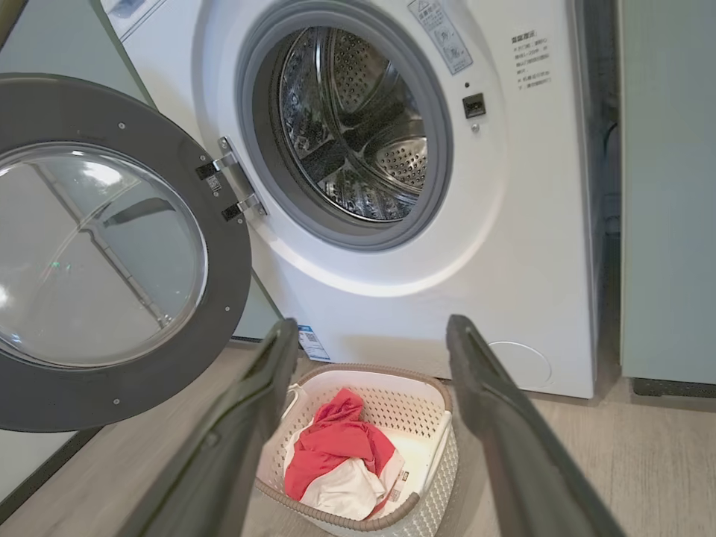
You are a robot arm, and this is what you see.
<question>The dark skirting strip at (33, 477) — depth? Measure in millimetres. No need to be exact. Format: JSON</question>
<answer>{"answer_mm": 961}</answer>
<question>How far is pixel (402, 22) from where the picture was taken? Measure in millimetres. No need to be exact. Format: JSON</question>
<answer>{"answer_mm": 373}</answer>
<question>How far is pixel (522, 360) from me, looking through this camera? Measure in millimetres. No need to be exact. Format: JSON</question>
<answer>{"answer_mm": 563}</answer>
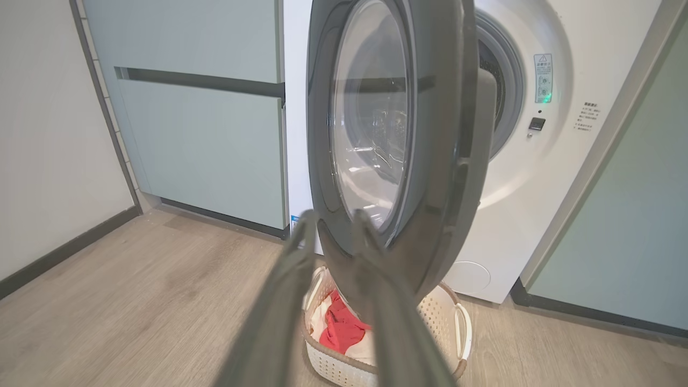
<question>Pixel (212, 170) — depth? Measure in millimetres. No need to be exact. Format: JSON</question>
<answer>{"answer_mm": 775}</answer>
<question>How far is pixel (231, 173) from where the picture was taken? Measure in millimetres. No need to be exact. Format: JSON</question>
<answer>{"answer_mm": 757}</answer>
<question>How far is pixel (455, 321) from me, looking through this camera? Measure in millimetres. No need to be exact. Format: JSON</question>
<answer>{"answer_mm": 503}</answer>
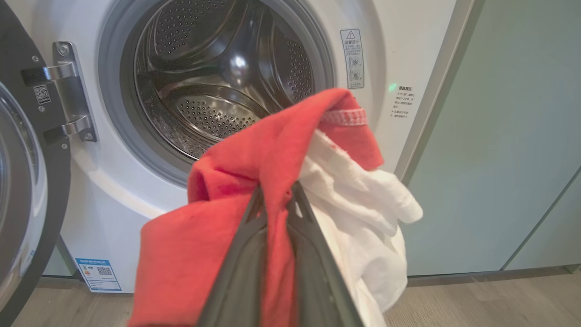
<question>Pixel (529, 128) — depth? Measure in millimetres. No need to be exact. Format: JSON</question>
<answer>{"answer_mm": 426}</answer>
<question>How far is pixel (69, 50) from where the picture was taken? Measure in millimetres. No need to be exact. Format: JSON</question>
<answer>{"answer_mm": 299}</answer>
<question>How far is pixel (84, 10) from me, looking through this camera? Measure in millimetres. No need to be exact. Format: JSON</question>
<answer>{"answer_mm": 280}</answer>
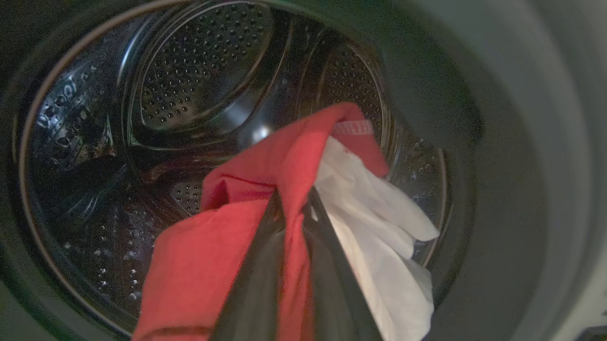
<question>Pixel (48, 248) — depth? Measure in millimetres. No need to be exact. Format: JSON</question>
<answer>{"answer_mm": 180}</answer>
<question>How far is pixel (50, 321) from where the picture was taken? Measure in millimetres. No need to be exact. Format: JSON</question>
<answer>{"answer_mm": 155}</answer>
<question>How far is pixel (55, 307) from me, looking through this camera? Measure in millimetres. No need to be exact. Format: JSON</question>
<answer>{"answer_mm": 165}</answer>
